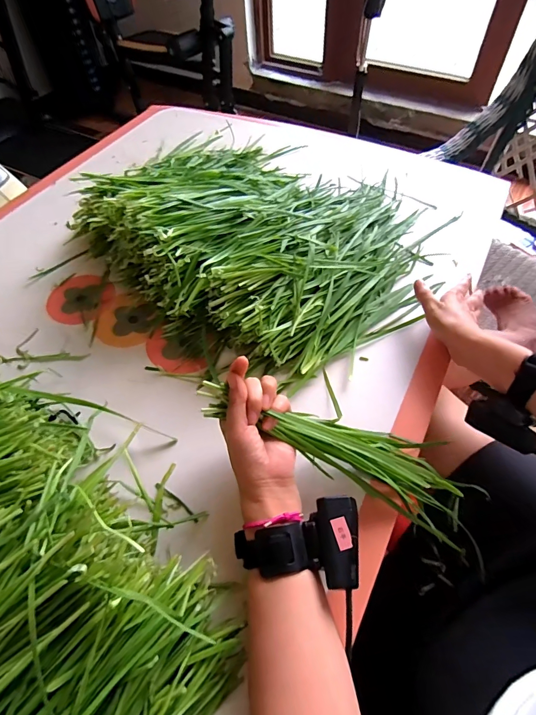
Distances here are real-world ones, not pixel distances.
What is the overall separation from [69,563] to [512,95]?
4.173 feet

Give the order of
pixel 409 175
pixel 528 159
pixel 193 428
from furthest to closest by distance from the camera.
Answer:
pixel 528 159, pixel 409 175, pixel 193 428

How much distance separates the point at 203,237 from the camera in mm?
496

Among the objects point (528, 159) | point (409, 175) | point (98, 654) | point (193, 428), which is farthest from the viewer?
point (528, 159)

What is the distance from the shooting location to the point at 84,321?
1.720 ft

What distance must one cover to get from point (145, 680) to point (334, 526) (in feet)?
0.583

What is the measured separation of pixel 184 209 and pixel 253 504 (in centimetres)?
37.1

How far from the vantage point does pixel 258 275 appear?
46.0cm

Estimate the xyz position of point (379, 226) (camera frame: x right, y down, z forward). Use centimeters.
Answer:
(16.9, -19.9, 57.5)

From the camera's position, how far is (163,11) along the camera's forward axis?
198.1 cm

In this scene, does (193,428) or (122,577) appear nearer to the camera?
(122,577)

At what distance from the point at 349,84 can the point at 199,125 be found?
1810 mm

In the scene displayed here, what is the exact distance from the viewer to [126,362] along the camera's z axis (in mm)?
480

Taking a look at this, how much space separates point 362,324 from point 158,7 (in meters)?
2.418

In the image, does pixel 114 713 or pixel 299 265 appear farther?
pixel 299 265

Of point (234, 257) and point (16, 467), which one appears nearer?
point (16, 467)

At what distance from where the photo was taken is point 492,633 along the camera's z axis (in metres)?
0.350

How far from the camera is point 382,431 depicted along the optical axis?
16.48 inches

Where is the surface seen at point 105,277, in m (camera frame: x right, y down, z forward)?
(-0.244, -0.120, 0.567)

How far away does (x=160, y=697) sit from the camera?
0.899 feet

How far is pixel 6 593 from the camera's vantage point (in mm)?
266

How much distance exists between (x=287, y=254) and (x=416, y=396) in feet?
0.760

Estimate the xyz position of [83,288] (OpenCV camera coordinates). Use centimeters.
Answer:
(-27.2, -10.2, 55.9)
